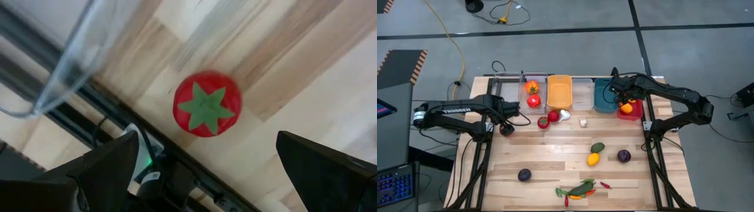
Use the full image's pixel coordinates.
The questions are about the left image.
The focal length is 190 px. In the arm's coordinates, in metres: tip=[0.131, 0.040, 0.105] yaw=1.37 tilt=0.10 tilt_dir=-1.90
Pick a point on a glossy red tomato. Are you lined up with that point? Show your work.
Glossy red tomato: pixel (207, 104)
Spot straight below the gripper: (209, 107)
Gap right in the image ~ -0.002 m
Gap up in the image ~ 0.003 m
Image right, in the arm's axes = (cos(yaw), sin(yaw)) = (cos(1.37), sin(1.37)) = (0.199, 0.980)
Image up, in the arm's axes = (-sin(yaw), cos(yaw)) = (-0.980, 0.199)
Move = gap right * image right + gap up * image up = -0.002 * (0.199, 0.980) + 0.003 * (-0.980, 0.199) = (-0.003, -0.001) m
Goal = tip + move = (0.131, 0.040) + (-0.003, -0.001) = (0.128, 0.039) m
Length of the move = sqrt((-0.003)**2 + (-0.001)**2) = 0.003 m
Lined up (within 0.02 m)? 0.003 < 0.02, so yes
